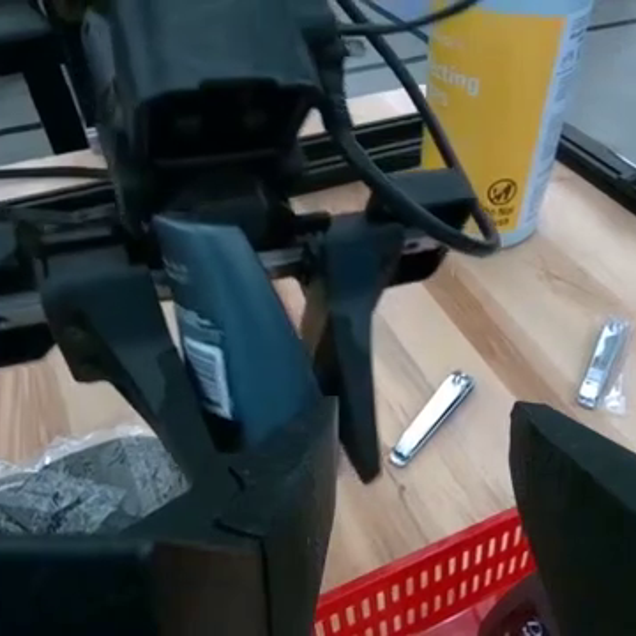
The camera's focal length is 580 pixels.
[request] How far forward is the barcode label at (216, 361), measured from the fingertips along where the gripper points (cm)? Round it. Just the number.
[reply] 5
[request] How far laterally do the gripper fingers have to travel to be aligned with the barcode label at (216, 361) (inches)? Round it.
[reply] left by 2
